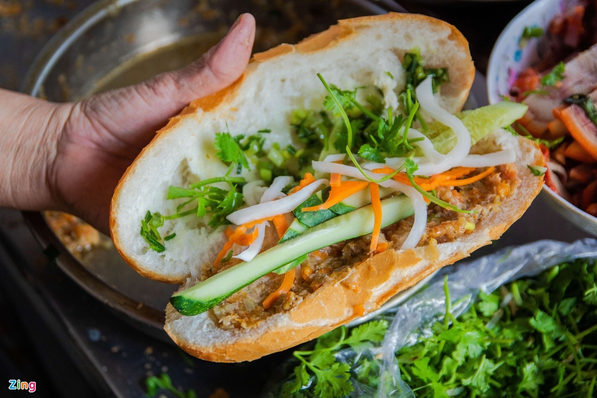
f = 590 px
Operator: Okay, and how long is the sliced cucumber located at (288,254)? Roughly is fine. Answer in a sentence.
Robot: It's 11cm long.
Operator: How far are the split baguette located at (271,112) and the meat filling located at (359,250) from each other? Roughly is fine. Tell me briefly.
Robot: Looks like 9cm.
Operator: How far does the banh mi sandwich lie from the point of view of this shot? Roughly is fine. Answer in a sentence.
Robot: The camera is 28cm from the banh mi sandwich.
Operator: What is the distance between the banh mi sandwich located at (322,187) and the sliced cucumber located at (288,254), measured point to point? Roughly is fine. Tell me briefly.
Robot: Around 4cm, point to point.
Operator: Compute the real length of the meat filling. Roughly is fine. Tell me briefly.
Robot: Estimated 16cm.
